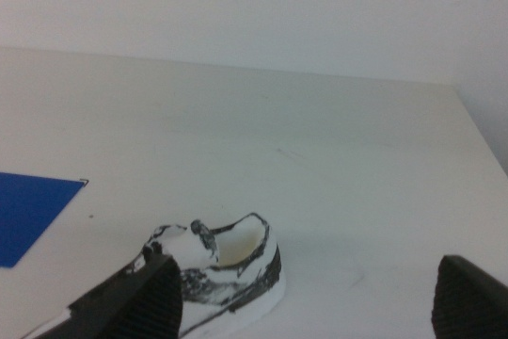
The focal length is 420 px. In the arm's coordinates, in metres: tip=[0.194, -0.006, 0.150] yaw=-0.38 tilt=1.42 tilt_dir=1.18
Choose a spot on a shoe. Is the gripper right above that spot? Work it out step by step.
Shoe: at (222, 268)
Spot straight below the gripper: below the picture
Error right in the picture ≈ -0.040 m
Error up in the picture ≈ 0.085 m
Picture right, in the arm's axes = (cos(yaw), sin(yaw)) = (cos(-0.38), sin(-0.38)) = (0.929, -0.371)
Picture up, in the arm's axes = (-sin(yaw), cos(yaw)) = (0.371, 0.929)
Move = error right × picture right + error up × picture up = -0.040 × (0.929, -0.371) + 0.085 × (0.371, 0.929) = (-0.006, 0.094) m
New position = tip + move = (0.194, -0.006) + (-0.006, 0.094) = (0.188, 0.088) m
Distance to move = √((-0.006)² + 0.094²) = 0.094 m
Lined up (within 0.02 m)? 0.094 ≥ 0.02, so no
